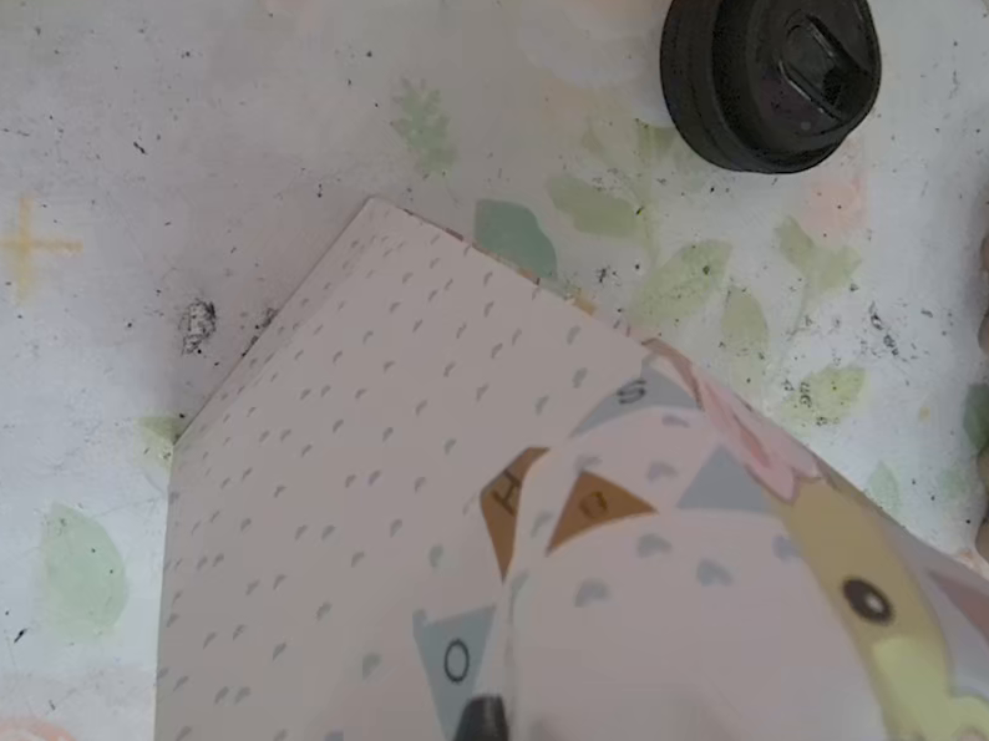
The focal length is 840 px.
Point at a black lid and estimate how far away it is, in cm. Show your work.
Pixel: (770, 51)
Edges: (662, 54), (878, 54)
Span in pixels = 878 - 662 = 216 px
Real span ~ 9.0 cm
Distance from the camera = focal length * real span / span in pixels = 840 * 9.0 / 216 = 35.0 cm
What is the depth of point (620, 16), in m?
0.34
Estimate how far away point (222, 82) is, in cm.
28.8
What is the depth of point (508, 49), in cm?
32.5
